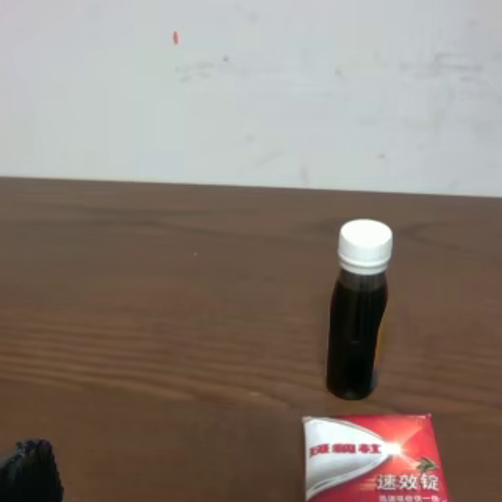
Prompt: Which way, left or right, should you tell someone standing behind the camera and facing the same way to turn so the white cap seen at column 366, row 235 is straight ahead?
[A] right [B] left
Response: [A] right

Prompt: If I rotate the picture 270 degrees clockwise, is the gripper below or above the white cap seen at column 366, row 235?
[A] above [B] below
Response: [B] below

